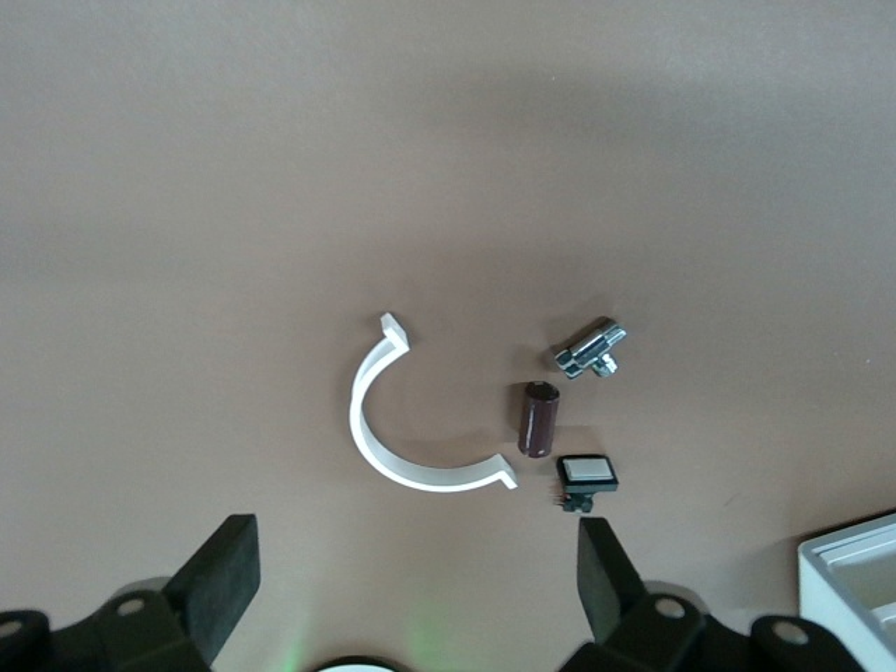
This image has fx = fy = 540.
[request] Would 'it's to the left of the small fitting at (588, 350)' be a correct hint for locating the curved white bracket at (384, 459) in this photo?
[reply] yes
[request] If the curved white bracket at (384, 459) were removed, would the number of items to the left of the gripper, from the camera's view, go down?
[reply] yes
